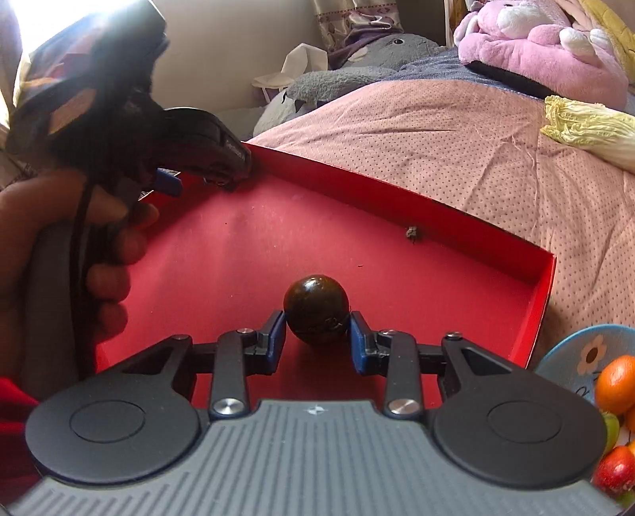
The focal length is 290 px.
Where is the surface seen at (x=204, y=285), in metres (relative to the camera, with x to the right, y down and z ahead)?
(-0.087, 0.028, 0.218)

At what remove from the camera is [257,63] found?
112.3 cm

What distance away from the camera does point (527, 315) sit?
0.493ft

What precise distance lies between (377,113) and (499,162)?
0.564 ft

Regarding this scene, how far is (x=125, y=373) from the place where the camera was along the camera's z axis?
0.063 meters

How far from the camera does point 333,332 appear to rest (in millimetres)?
133

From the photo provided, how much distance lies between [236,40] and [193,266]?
3.984 feet

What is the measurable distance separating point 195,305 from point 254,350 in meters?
0.131

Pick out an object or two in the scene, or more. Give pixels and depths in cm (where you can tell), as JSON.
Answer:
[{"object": "blue bowl", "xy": [575, 353]}, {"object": "dark round fruit", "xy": [317, 316], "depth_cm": 12.8}]

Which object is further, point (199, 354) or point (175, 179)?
point (175, 179)

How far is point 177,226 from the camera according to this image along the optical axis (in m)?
0.274

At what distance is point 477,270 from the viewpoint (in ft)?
0.601

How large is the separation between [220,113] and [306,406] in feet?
3.779

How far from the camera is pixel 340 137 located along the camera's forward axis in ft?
1.083

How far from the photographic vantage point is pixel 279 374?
0.161 m

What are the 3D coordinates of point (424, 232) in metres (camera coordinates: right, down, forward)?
(0.080, -0.013, 0.212)

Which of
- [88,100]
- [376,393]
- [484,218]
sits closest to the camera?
[88,100]

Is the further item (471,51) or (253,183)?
(471,51)
